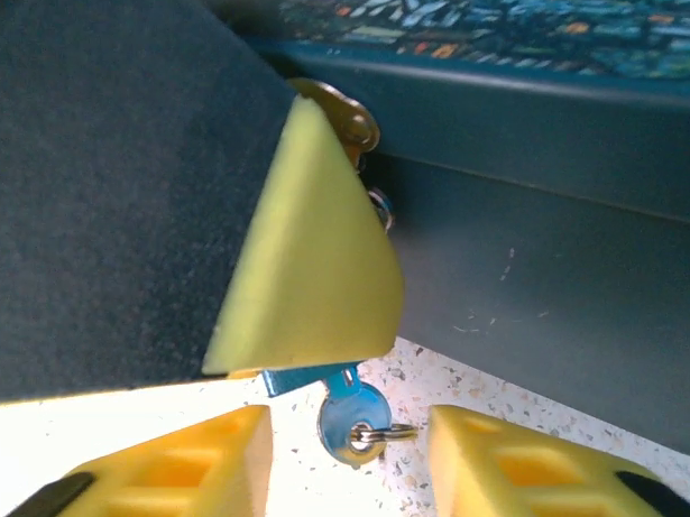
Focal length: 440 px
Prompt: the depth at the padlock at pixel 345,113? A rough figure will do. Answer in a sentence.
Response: The padlock at pixel 345,113 appears at a camera distance of 7 cm.

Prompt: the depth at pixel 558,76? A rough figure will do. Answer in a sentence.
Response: Pixel 558,76 appears at a camera distance of 5 cm.

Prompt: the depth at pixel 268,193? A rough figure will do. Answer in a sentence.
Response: Pixel 268,193 appears at a camera distance of 5 cm.

